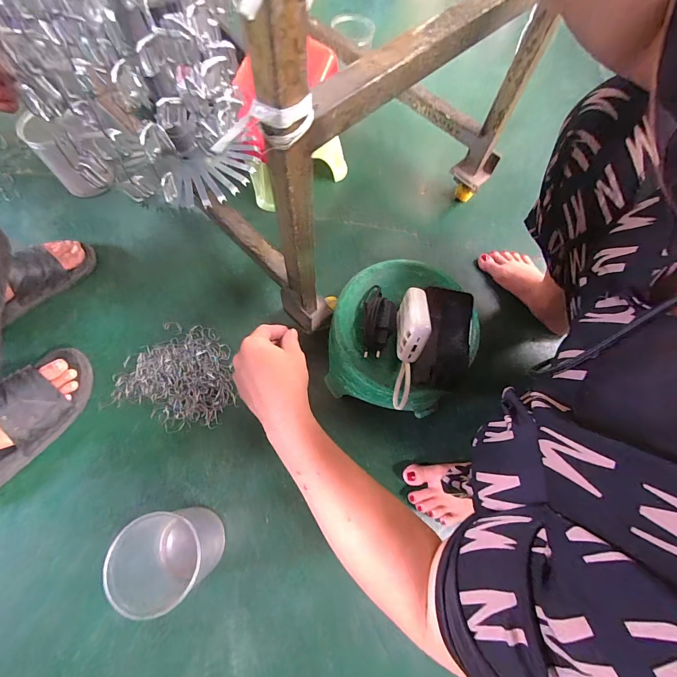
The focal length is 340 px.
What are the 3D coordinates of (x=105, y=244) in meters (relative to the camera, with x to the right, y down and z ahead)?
(-0.484, -0.195, 0.708)

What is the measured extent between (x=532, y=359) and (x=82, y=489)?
80.3 centimetres

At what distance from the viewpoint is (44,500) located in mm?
535

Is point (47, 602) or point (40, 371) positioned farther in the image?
point (40, 371)

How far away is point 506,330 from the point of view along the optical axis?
0.678 m

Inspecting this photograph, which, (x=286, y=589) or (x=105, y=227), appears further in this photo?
(x=105, y=227)

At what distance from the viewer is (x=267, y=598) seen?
494mm

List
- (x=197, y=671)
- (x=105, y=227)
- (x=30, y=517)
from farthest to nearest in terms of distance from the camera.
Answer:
(x=105, y=227) > (x=30, y=517) > (x=197, y=671)

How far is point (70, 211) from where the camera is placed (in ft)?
2.397

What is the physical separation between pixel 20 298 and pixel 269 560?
622 millimetres

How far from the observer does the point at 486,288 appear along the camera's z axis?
0.714 metres

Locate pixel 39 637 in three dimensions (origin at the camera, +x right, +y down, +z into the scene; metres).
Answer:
(-0.415, 0.415, 0.474)

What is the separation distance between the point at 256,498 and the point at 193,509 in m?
0.094

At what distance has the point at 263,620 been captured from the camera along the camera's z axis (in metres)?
0.485

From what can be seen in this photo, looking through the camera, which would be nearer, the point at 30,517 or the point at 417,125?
the point at 30,517

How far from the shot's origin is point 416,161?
2.564 ft

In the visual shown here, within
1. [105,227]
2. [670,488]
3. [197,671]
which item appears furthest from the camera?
[105,227]

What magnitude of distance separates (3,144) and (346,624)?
1220mm

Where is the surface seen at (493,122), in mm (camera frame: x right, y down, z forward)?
(280, -389, 615)

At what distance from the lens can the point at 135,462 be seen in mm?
558

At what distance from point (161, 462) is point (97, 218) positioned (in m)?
0.538

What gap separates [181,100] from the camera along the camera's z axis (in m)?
0.388

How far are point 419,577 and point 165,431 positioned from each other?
47.1 centimetres
